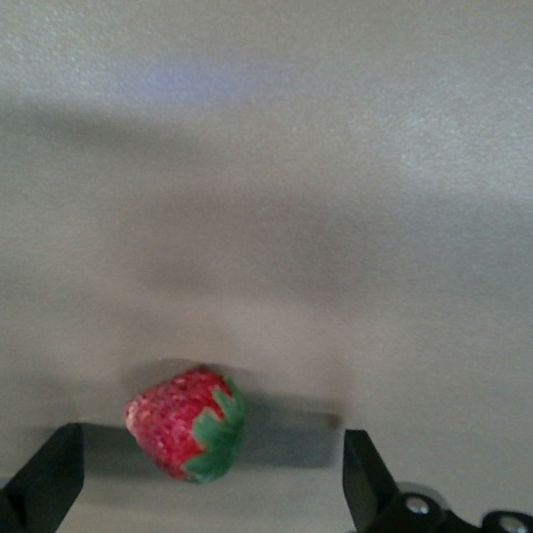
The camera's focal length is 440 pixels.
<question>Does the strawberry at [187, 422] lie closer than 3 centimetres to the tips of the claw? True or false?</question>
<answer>false</answer>
